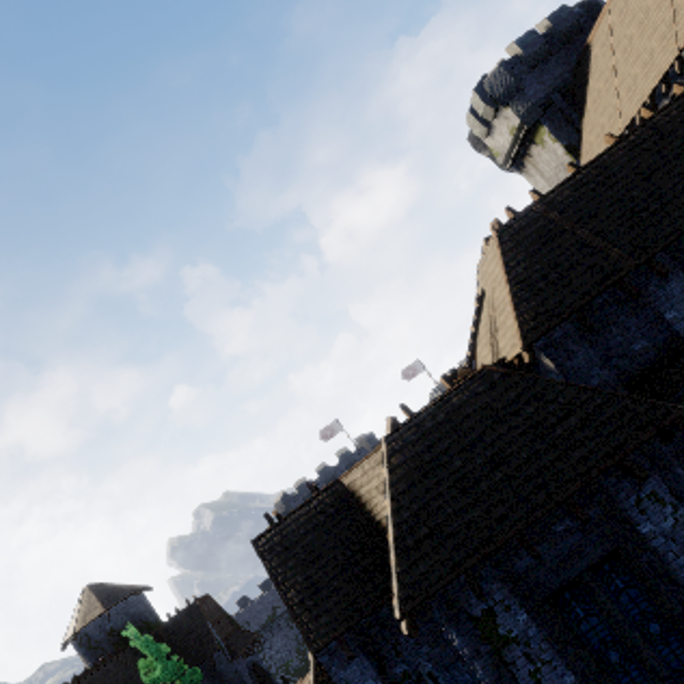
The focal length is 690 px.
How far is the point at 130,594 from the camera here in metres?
41.2

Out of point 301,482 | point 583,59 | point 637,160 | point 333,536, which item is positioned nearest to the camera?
point 333,536

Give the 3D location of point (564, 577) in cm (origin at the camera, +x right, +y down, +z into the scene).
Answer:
(450, 491, 1409)

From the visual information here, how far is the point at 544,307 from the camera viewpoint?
18354 mm

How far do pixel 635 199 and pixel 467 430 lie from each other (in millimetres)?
8290

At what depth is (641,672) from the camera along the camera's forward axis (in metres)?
13.9

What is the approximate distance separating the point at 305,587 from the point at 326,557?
974 millimetres

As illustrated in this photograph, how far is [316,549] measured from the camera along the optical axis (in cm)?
1805

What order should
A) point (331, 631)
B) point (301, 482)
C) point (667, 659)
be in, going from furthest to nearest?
1. point (301, 482)
2. point (331, 631)
3. point (667, 659)

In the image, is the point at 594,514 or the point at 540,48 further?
the point at 540,48

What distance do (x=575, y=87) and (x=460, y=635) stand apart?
1431 inches

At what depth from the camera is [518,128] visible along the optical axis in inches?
1717

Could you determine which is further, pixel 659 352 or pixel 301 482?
pixel 301 482

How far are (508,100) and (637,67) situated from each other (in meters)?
9.61

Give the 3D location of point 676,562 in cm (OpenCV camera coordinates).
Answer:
(666, 452, 1405)

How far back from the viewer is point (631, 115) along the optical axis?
34.7m

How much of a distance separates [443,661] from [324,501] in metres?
5.16

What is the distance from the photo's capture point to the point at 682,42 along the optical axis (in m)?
29.6

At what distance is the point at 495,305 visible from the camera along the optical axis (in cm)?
2091

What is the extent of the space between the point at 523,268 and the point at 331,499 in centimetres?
811

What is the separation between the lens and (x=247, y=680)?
128 feet

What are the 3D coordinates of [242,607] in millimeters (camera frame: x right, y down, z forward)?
(-10788, 28667, 70151)

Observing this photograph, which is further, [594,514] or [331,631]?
[331,631]
